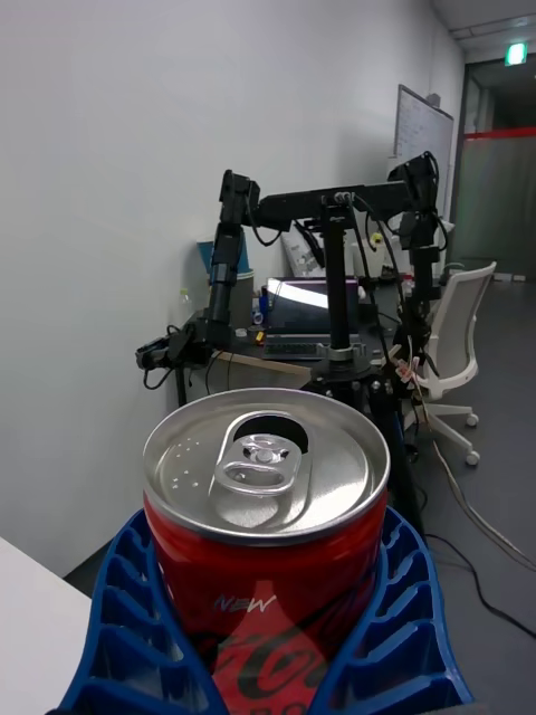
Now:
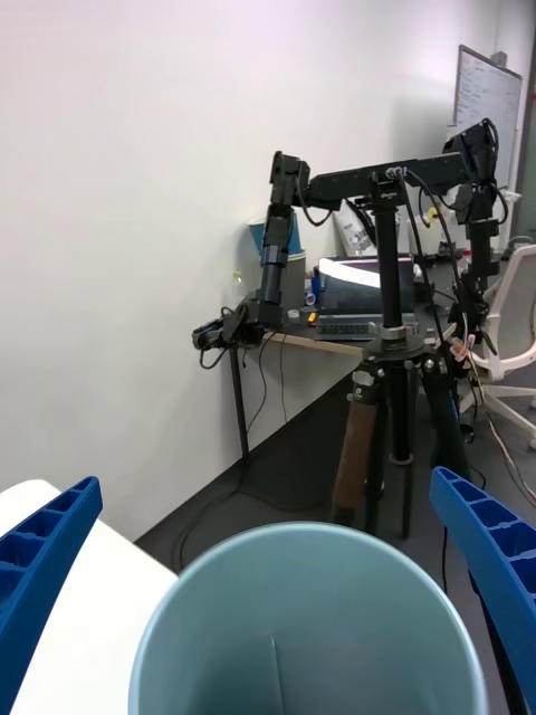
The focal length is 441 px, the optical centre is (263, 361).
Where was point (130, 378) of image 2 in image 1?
[68, 397]
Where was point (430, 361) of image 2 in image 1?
[376, 382]
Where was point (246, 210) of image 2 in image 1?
[194, 228]
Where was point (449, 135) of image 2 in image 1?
[392, 165]
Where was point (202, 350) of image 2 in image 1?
[146, 369]
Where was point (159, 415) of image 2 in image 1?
[99, 436]
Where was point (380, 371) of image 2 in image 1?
[328, 392]
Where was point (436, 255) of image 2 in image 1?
[378, 278]
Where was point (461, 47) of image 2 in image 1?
[401, 86]
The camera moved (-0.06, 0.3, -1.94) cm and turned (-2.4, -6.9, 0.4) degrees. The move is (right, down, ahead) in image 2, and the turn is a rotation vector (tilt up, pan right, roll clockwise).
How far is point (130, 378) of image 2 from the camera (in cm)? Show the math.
Same point in image 1: (68, 397)
Lens distortion: small
Corrected for the turn = (68, 397) rotated by (2.4, 6.9, -0.4) degrees = (129, 378)
Shift in x = 129 − 130 = -1 px, too small to triangulate
Estimated depth ≈ 149.4 cm
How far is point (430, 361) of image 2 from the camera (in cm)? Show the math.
Same point in image 1: (376, 382)
Lens distortion: small
Corrected for the turn = (376, 382) rotated by (2.4, 6.9, -0.4) degrees = (435, 363)
Shift in x = 435 − 430 = 5 px, too small to triangulate
Estimated depth ≈ 70.5 cm
